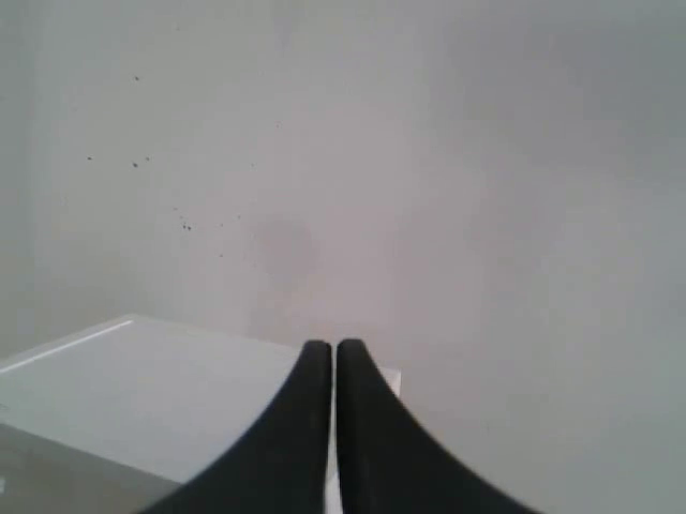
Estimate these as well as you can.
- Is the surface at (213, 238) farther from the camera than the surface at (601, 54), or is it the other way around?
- The surface at (213, 238) lies farther out.
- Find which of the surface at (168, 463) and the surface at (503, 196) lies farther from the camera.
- The surface at (503, 196) is further away.
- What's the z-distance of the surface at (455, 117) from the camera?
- 642 millimetres from the camera.
